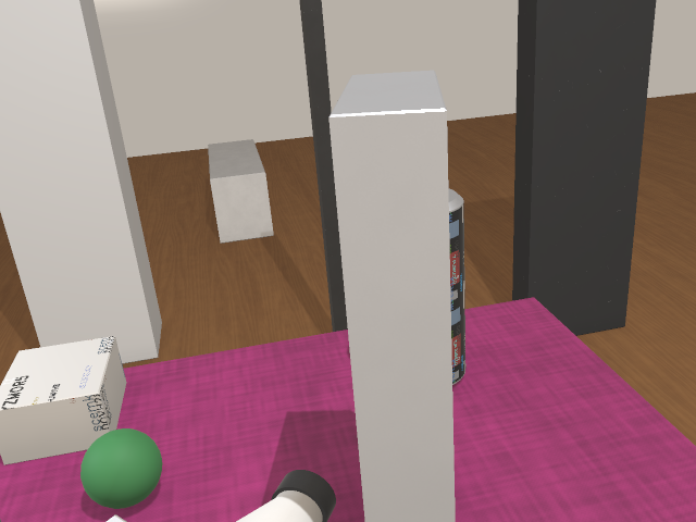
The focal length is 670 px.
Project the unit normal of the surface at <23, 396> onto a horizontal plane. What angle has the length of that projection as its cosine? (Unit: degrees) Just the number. 90
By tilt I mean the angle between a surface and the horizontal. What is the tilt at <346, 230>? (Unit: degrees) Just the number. 90
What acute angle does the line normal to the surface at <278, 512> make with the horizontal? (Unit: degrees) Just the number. 68
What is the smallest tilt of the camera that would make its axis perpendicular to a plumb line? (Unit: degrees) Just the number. 23
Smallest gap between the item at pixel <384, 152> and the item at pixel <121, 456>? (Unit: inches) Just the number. 4.8
